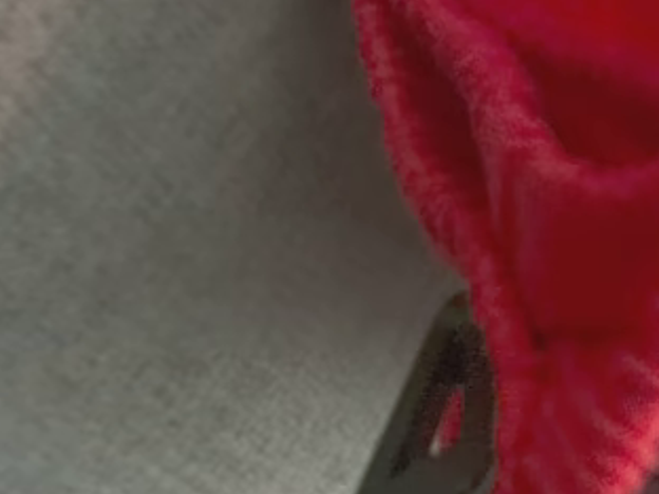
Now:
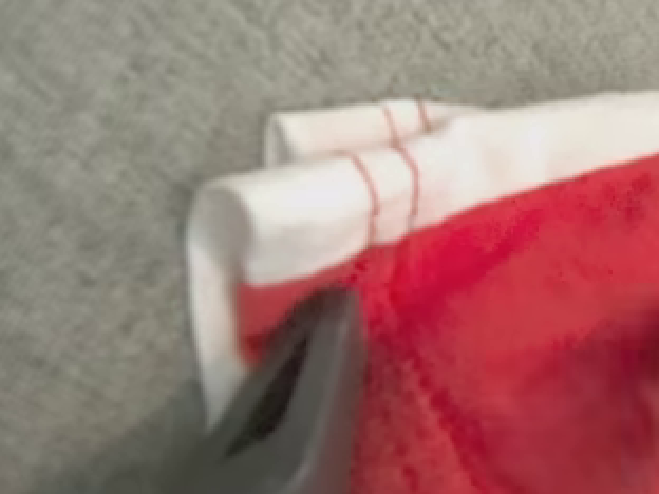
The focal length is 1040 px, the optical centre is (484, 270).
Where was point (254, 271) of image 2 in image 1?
moved
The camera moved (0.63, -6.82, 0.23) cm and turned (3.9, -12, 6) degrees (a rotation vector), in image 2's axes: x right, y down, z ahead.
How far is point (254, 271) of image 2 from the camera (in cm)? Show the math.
Same point in image 1: it moved, so can't triangulate
Depth by eye ≈ 8.9 cm
